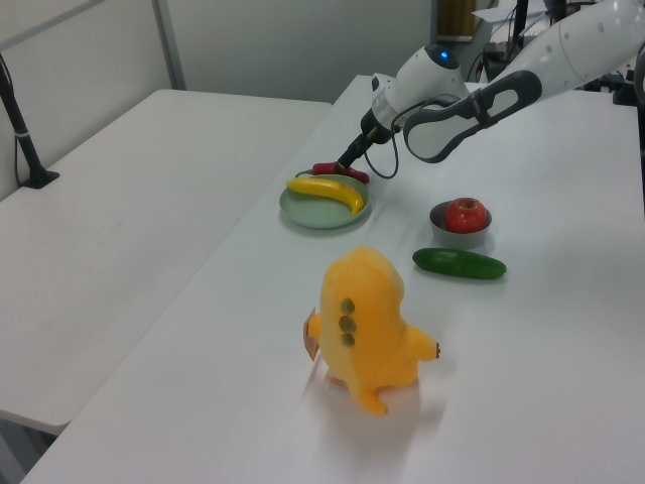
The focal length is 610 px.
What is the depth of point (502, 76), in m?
1.01
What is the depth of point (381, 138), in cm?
126.8
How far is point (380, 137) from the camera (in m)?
1.26
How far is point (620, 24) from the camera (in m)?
0.91
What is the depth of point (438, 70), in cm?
110.9
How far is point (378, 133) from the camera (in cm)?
125.7
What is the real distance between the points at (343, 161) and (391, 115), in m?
0.16
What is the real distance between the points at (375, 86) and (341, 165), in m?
0.18
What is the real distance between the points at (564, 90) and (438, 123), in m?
0.21
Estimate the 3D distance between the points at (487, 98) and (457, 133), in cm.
8.1
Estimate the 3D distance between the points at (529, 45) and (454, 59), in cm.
15.8
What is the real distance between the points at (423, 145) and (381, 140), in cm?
18.7
